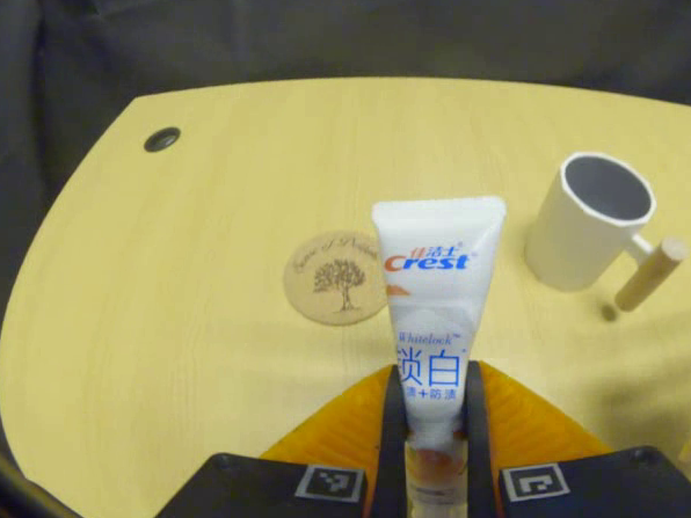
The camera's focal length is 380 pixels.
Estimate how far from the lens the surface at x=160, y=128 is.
522 mm

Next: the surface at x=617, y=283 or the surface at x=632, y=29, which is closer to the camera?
the surface at x=617, y=283

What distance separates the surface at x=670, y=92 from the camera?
500 mm

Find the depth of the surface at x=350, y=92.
529 mm

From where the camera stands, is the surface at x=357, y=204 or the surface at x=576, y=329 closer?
the surface at x=576, y=329

